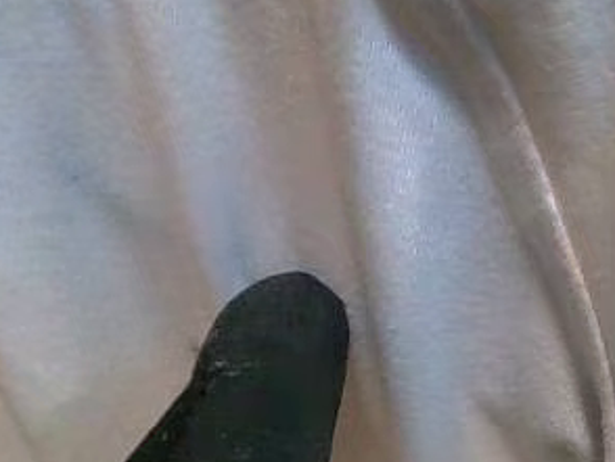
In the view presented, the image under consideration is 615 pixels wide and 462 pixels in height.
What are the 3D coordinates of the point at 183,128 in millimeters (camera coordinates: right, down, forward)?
(-14, -12, 101)

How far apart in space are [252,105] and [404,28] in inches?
0.90

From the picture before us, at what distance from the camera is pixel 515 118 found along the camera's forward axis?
0.079 metres

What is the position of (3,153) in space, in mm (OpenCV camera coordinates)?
(-37, -10, 110)

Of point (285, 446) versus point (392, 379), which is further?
point (392, 379)

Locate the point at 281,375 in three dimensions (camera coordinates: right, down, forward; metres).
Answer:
(-0.002, 0.013, 0.078)

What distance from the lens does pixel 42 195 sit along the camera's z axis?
0.111 meters

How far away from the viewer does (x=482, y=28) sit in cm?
7.6

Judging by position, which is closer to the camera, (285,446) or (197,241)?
(285,446)

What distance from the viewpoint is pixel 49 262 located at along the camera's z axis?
0.115 metres

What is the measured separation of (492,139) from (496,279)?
15 millimetres

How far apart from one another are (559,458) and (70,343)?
6.8 cm

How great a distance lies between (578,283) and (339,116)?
0.030m

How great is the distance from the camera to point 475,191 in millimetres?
86

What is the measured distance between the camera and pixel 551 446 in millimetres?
92

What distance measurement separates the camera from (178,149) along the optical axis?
102mm

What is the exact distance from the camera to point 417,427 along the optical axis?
0.096 metres

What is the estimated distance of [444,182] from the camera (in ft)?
0.283

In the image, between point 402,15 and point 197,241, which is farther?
point 197,241

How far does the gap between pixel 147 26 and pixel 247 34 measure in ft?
0.039

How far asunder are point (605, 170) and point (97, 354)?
0.076 meters
